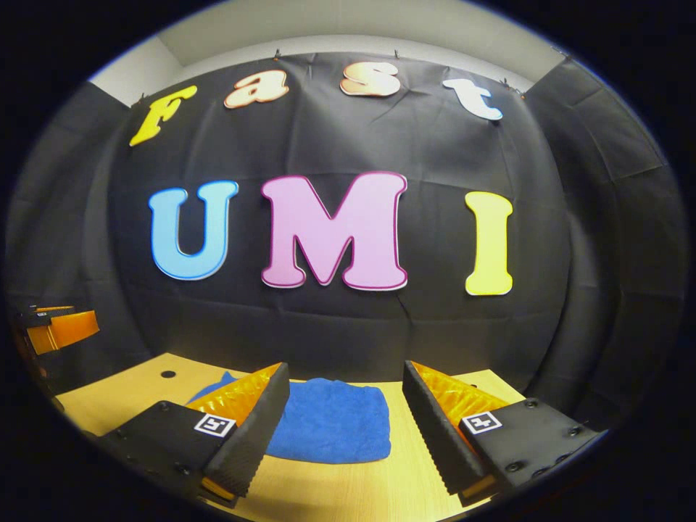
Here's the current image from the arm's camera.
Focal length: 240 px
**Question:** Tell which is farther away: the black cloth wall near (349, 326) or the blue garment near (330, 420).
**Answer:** My answer is the black cloth wall.

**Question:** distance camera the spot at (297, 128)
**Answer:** The spot at (297, 128) sits about 56.5 centimetres away.

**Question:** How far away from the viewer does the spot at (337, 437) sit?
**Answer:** It's 31.6 centimetres away.

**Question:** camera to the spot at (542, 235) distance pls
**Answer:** The camera is 54.5 centimetres from the spot at (542, 235).

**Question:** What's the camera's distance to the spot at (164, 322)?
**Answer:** Close to 57.7 centimetres.

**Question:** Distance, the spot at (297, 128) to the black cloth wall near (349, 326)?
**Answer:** I get 63.9 centimetres.

